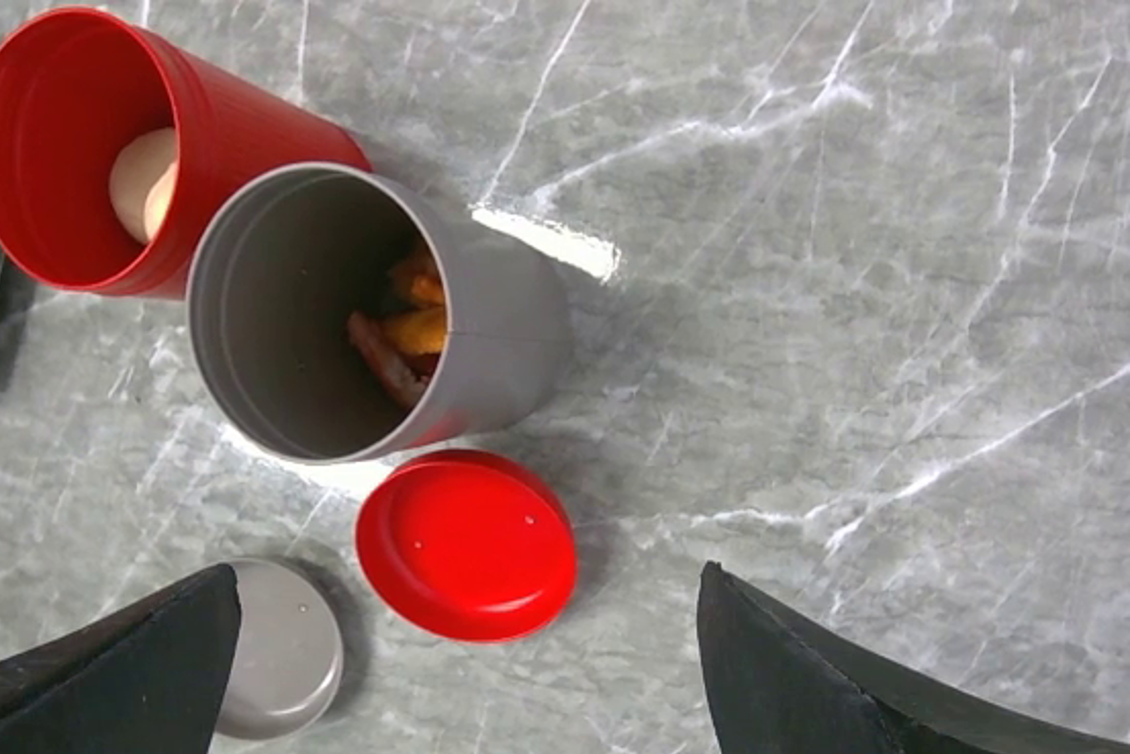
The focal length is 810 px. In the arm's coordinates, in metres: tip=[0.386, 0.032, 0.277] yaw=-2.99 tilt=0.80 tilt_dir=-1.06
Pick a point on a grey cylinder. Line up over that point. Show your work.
Grey cylinder: pixel (297, 254)
Spot straight below the gripper: (671, 452)
Error right in the picture ≈ -0.143 m
Error up in the picture ≈ 0.089 m
Picture right, in the arm's axes = (cos(yaw), sin(yaw)) = (cos(-2.99), sin(-2.99)) = (-0.989, -0.151)
Picture up, in the arm's axes = (-sin(yaw), cos(yaw)) = (0.151, -0.989)
Move = error right × picture right + error up × picture up = -0.143 × (-0.989, -0.151) + 0.089 × (0.151, -0.989) = (0.155, -0.066) m
Target = tip + move = (0.386, 0.032) + (0.155, -0.066) = (0.541, -0.034) m
Distance to move = √(0.155² + (-0.066)²) = 0.168 m
Lined up before the move (within 0.02 m)? 0.168 ≥ 0.02, so no
